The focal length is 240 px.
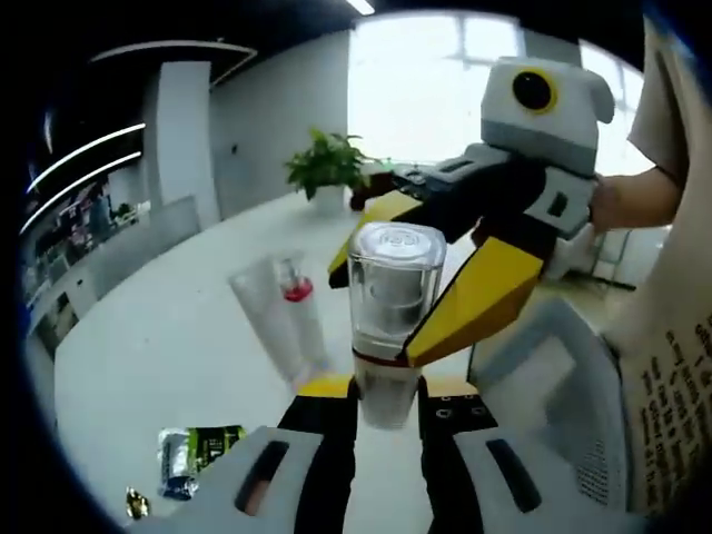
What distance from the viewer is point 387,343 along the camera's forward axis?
70mm

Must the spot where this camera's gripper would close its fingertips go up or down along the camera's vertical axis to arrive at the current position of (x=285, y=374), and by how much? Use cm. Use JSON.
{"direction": "down", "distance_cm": 7.0}

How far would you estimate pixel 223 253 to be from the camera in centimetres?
66.1

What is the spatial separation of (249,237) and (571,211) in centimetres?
89.6

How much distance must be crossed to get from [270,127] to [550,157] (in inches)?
113.52

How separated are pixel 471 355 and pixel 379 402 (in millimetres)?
280

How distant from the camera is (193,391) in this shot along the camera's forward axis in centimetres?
24.1

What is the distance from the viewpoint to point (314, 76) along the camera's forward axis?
173.2 cm

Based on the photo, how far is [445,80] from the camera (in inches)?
60.08

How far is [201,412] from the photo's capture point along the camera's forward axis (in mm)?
216

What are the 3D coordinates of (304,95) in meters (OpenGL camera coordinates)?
(-0.792, 1.876, -1.856)

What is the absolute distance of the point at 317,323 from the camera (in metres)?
0.29

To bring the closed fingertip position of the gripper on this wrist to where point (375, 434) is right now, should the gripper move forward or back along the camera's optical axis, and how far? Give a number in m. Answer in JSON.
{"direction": "forward", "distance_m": 0.103}

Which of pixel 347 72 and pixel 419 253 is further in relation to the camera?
pixel 347 72

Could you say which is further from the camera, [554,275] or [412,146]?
[412,146]

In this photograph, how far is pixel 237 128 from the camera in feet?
7.05

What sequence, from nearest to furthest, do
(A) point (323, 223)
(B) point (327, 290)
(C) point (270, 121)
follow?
(B) point (327, 290), (A) point (323, 223), (C) point (270, 121)

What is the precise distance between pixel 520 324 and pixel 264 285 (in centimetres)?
29.1

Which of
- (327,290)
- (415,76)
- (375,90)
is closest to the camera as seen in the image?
(327,290)

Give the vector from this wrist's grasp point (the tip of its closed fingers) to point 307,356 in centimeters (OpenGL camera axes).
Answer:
(-9.7, -6.4, -17.9)

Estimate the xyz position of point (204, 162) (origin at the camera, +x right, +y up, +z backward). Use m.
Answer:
(-1.974, 1.247, -1.882)

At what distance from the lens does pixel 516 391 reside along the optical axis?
0.21 m

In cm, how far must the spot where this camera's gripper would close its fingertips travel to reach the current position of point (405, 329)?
6.6

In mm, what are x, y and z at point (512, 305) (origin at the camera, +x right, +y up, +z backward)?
(40, -9, -63)

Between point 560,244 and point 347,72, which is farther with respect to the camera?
point 347,72

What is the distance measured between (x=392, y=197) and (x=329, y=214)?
899mm
